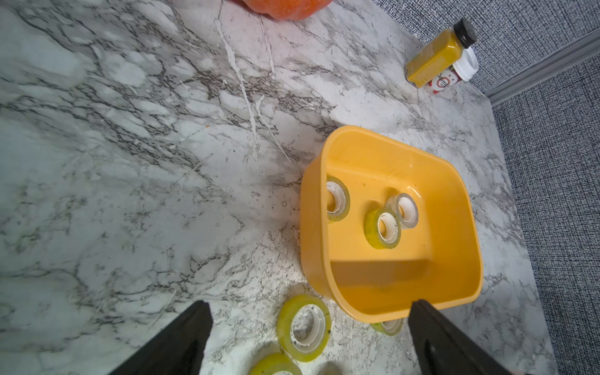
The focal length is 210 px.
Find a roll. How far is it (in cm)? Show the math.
Position in the image: (305, 349)
Edge pixels: (277, 319), (329, 336)
Apparent size = √((329 - 277)² + (336 - 319)²) = 55 px
Actual size ≈ 4.9 cm
Distance from the camera = focal length · actual size / apparent size = 210 · 4.9 / 55 = 18.7 cm
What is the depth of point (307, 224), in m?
0.19
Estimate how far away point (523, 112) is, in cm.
57.3
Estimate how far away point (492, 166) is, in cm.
50.8
